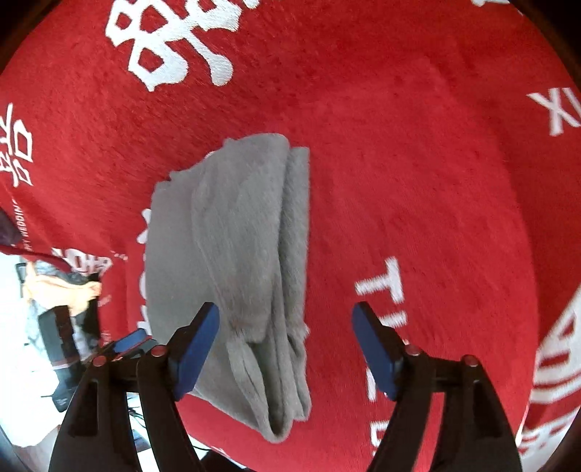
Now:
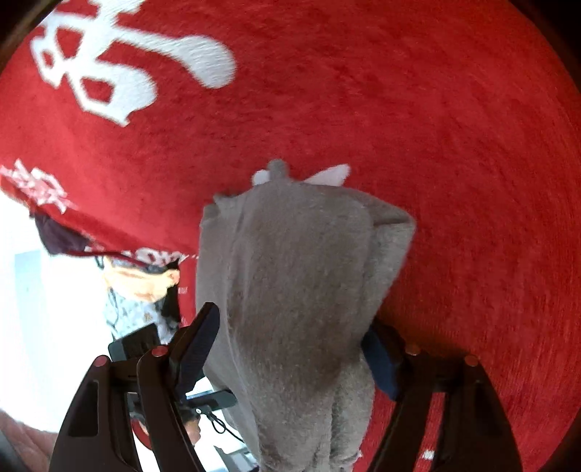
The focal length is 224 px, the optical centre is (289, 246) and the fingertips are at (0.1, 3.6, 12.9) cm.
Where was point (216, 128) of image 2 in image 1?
[201, 111]
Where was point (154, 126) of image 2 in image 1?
[167, 97]
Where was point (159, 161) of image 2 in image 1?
[152, 126]
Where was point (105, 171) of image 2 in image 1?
[99, 127]
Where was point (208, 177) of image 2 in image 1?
[174, 150]
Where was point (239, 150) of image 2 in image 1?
[205, 132]
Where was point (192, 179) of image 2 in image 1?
[163, 151]
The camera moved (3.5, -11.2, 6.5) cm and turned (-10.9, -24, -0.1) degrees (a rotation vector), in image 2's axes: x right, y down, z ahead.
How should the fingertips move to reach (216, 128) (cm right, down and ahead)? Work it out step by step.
Same point in image 1: (201, 111)
Lens distortion: too large to triangulate
Depth ≈ 12.9 cm
Right of the camera ≈ -4.9 cm
Down from the camera ≈ -7.9 cm
Offset = (right, down, depth) - fingertips = (-4.9, -7.9, 12.9) - (0.1, 3.6, 12.9) = (-5.0, -11.5, 0.0) cm
Is that point where the fingertips would close? no
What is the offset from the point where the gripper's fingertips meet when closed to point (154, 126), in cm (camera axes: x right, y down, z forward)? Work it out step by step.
Same point in image 1: (167, 97)
Lens distortion: too large to triangulate
Depth ≈ 11.4 cm
Right of the camera ≈ -9.2 cm
Down from the camera ≈ -8.1 cm
Offset = (right, down, depth) - fingertips = (-9.2, -8.1, 11.4) - (0.1, 3.6, 12.9) = (-9.3, -11.7, -1.5) cm
Is that point where the fingertips would close? no
